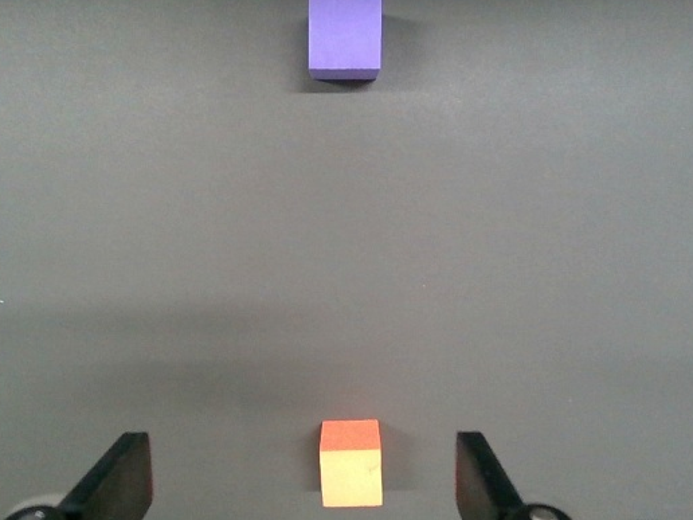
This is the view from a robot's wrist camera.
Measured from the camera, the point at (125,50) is 49 centimeters away.
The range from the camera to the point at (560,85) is 49 centimeters.
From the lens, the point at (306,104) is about 50 centimeters away.
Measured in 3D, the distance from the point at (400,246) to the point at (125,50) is 33 centimeters.
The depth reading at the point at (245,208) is 52 centimeters.
